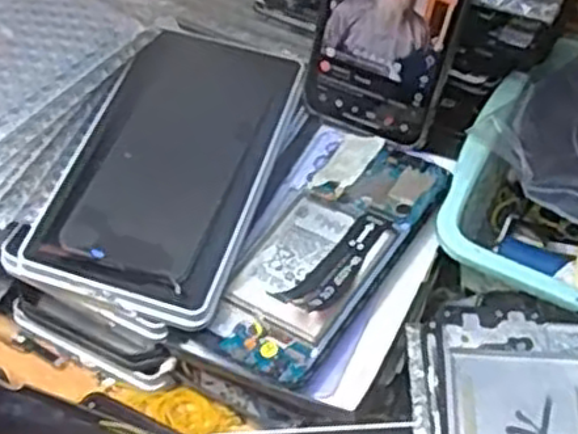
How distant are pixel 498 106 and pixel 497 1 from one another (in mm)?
69

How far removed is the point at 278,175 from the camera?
0.479m

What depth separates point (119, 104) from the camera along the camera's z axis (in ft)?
1.592

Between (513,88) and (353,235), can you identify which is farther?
(513,88)

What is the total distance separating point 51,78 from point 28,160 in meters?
0.047

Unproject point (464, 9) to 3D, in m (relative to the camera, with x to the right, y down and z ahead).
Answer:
(0.090, -0.107, 0.435)

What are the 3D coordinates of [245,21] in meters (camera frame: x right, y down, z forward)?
(-0.027, -0.122, 0.526)

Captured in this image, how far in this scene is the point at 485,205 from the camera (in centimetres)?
48.3

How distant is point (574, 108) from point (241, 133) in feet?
0.610

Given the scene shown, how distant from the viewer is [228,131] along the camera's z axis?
0.477 metres

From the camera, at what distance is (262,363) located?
398 mm

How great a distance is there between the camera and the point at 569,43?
0.504 m

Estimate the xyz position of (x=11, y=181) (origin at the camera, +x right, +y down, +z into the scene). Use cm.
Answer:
(-14.4, -1.8, 43.4)

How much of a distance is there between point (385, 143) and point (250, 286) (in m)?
0.119

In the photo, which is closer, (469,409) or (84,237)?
(469,409)

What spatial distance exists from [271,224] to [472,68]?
14.6 cm

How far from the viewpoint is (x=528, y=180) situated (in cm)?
44.0

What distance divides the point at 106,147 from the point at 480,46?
21.3 cm

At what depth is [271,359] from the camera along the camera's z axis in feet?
1.307

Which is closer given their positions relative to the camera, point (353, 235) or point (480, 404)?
point (480, 404)

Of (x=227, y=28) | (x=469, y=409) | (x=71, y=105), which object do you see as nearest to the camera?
(x=469, y=409)

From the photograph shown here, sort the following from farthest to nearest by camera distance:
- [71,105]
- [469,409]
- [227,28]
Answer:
[227,28], [71,105], [469,409]

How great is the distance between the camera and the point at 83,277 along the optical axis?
1.341ft
